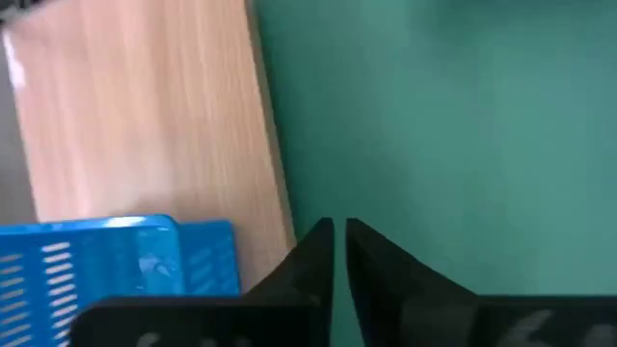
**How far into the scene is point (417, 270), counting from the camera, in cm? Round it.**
7 centimetres or so.

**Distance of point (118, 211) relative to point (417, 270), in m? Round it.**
Just about 0.19 metres.

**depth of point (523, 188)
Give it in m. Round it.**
Around 0.16 metres.

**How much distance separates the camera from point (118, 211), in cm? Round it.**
19 centimetres or so.

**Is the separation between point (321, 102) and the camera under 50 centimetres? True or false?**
true

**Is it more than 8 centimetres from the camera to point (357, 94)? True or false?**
true

